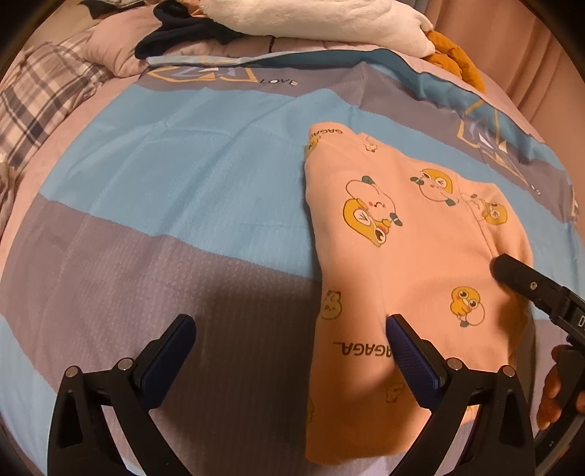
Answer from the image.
Need depth of the point at (317, 138) from the camera. Answer in centimetres. Answer in JSON.
=> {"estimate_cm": 15.4}
The point at (479, 284): less than 8 centimeters from camera? Answer in JSON.
=> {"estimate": false}
Need depth of the point at (254, 439) from the camera. Answer in centimetres. Answer in JSON.
=> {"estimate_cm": 8.9}
How far does the point at (373, 155) lie from the point of view of this shot? Answer in centimetres. Answer in JSON.
=> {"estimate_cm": 15.4}
How far back from the lens is the point at (276, 390)? Answer in centimetres. Answer in JSON.
=> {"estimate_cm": 10.4}
i need the depth for the point at (341, 443)
Answer in centimetres. Answer in JSON.
=> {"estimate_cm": 7.0}
What depth does the camera see the point at (158, 285) at? Answer in centimetres. Answer in JSON.
=> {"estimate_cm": 12.2}
